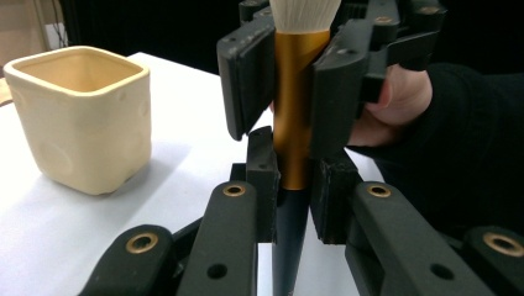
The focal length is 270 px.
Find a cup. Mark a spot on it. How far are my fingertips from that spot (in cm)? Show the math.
Where the fingertips would meet: at (286, 163), depth ≈ 11.2 cm
Cup: at (79, 116), depth ≈ 20.0 cm
Ahead = object depth − fingertip depth = 20.0 − 11.2 = 8.8 cm
Right of the fingertips ≈ -14.7 cm
Down from the fingertips ≈ -3.0 cm
Total distance = √(ahead² + right² + down²) = √(8.8² + (-14.7)² + (-3.0)²) = 17.4 cm
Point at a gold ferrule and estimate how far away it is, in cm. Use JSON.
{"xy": [292, 123], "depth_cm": 8.3}
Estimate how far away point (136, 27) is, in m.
1.072
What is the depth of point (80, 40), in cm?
124.3
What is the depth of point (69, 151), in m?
0.220
